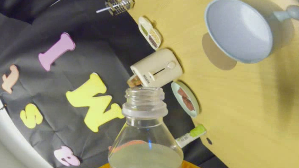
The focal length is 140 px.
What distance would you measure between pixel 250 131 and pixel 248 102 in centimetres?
12.4

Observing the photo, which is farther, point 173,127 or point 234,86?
point 173,127

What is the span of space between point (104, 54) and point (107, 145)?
2.216ft

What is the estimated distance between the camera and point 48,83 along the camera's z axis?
740 millimetres

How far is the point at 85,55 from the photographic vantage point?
73.5cm

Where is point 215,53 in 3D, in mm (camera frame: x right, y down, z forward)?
(166, -95, 311)

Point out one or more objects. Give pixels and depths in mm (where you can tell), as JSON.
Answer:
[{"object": "cup", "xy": [238, 30]}, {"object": "table", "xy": [295, 119]}, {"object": "bottle", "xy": [145, 153], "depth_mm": 80}]

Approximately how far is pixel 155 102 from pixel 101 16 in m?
0.840

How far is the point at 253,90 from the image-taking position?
8.91 inches

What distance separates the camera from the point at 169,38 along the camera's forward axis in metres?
0.515

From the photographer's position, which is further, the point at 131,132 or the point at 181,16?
the point at 181,16

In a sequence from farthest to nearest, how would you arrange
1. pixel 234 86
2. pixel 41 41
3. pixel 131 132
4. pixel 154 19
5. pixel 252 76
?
1. pixel 41 41
2. pixel 154 19
3. pixel 234 86
4. pixel 252 76
5. pixel 131 132

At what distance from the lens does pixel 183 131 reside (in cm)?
82.0

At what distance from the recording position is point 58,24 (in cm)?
68.4

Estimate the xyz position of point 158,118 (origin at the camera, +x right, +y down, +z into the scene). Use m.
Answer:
(0.006, 0.027, 0.090)

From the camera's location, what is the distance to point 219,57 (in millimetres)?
304

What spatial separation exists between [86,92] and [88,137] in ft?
1.169

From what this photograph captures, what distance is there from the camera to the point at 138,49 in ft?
2.442
